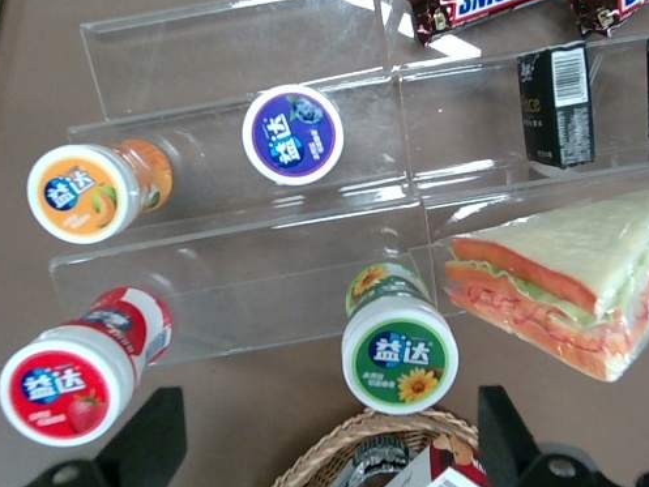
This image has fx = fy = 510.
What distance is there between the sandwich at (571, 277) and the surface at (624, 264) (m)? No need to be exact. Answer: ~0.03 m
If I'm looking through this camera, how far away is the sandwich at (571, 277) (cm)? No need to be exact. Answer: Its depth is about 21 cm.
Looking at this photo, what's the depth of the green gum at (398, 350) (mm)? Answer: I'd say 235 mm.
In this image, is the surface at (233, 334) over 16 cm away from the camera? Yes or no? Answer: Yes
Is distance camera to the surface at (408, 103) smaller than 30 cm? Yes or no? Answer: No
